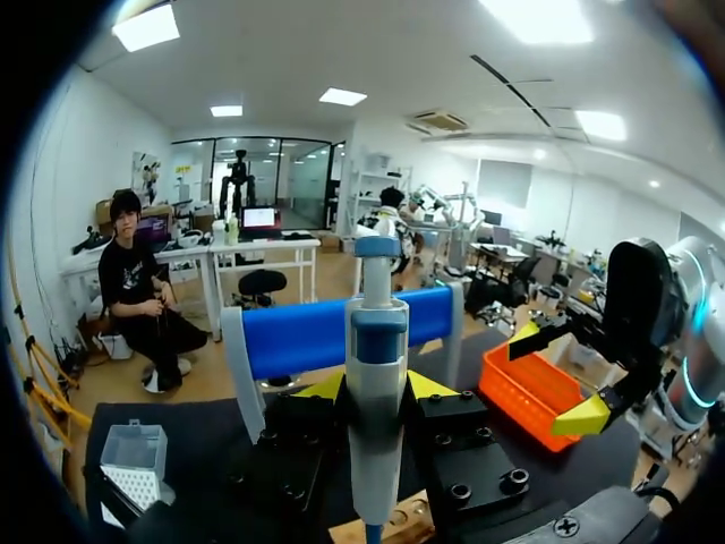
- In this picture, how far from the camera is the surface at [540, 226]?
A: 2.75 m
B: 4.18 m
C: 1.80 m
D: 1.18 m
- B
- Range to the surface at [523, 416]?
A: 0.73 m
B: 0.37 m
- B
- distance camera the surface at [438, 163]
A: 1.45 m
B: 5.11 m
C: 2.73 m
D: 0.77 m
- B
